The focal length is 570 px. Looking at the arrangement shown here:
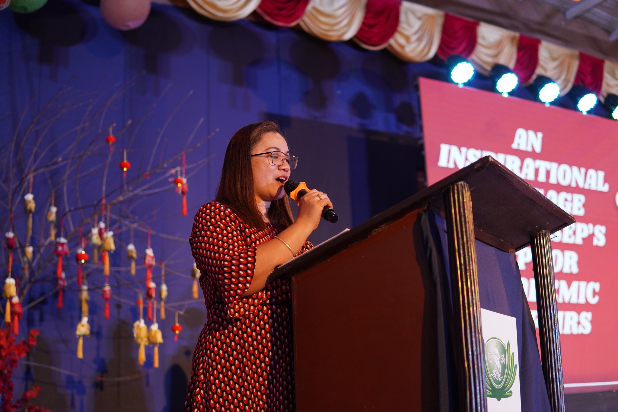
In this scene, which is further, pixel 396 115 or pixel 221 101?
pixel 396 115

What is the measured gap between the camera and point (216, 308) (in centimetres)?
139

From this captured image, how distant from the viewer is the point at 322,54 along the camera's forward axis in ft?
16.2

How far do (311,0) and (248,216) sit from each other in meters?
3.51

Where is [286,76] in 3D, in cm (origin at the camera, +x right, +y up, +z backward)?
(-19, 108, -471)

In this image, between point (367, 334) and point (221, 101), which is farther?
point (221, 101)

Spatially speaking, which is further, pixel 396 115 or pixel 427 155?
pixel 396 115

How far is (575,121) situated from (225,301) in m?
4.96

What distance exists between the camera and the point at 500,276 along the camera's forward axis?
1.34 m

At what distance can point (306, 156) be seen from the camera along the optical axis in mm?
4637

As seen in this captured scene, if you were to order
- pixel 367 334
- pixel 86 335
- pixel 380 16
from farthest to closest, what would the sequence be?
1. pixel 380 16
2. pixel 86 335
3. pixel 367 334

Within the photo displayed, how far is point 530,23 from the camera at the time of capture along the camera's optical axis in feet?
19.8

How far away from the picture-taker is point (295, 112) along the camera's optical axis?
4.68 metres

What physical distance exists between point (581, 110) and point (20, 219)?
5.32 metres

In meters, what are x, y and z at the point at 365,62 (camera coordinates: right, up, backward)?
(0.51, 1.31, -5.14)

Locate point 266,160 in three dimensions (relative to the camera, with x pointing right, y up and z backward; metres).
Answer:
(-0.12, 0.13, -1.62)

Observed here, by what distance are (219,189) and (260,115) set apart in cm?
300

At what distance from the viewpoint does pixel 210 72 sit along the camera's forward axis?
4.38 meters

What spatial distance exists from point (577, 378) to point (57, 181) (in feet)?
13.8

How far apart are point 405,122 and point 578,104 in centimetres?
203

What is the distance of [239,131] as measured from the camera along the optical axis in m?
1.67

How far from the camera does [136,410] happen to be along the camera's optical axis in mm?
3598

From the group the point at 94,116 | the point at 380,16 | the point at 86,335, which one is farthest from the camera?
the point at 380,16
